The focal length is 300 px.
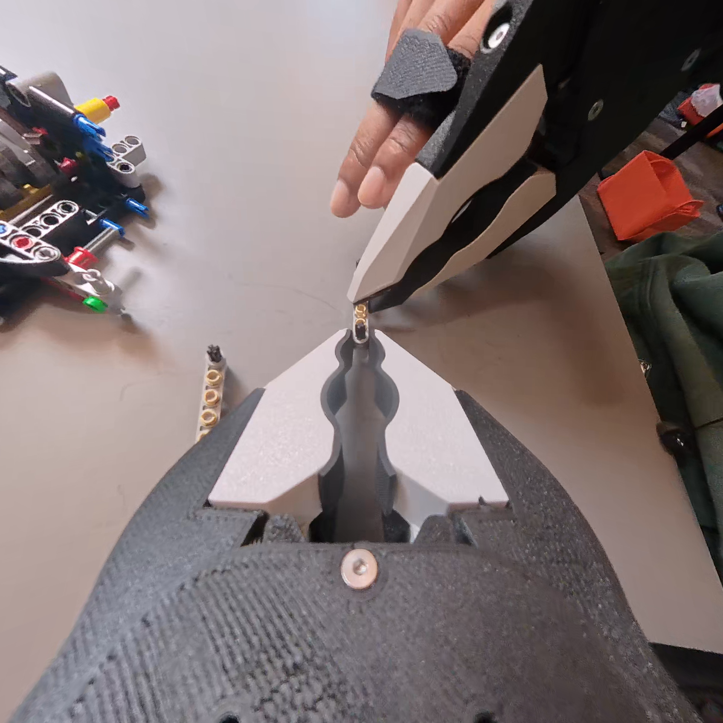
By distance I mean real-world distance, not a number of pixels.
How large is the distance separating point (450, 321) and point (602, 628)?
0.161 meters

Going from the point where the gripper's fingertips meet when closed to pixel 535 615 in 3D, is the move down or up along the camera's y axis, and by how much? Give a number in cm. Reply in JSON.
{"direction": "down", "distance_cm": 5.2}

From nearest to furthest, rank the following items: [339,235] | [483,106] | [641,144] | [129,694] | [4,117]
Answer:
[129,694] → [483,106] → [4,117] → [339,235] → [641,144]

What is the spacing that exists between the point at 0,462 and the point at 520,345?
25.7 cm

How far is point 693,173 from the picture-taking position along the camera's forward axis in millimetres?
2340

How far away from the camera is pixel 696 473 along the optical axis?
0.681 ft

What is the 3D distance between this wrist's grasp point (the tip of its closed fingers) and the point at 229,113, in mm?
166

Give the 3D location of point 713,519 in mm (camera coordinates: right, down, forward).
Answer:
(233, 104, 200)

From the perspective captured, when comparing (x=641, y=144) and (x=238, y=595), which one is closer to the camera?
(x=238, y=595)

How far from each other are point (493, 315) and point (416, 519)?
0.560ft

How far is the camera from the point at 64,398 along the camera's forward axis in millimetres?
115

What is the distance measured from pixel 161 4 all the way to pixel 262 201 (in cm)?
16.3

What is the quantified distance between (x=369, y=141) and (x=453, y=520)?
0.462ft

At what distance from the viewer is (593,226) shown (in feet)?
5.827

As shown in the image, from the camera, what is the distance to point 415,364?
10.8 cm

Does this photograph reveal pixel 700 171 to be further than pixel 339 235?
Yes

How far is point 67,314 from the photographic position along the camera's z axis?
125mm

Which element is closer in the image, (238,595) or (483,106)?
(238,595)

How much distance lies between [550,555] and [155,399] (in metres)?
0.140

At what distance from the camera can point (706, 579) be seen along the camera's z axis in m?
0.190

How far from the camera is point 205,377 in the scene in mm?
121

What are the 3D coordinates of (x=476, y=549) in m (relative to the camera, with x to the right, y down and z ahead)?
(0.022, 0.035, 0.057)

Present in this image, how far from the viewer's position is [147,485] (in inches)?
4.53

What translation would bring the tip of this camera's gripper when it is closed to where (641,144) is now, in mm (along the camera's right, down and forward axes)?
(2162, -1667, 2192)

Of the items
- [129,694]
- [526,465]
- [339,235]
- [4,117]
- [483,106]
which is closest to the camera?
[129,694]

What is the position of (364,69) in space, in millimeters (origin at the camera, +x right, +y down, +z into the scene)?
(2, -242, 252)

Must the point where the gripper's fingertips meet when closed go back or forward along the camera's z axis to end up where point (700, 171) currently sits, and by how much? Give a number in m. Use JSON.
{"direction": "forward", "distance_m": 2.264}
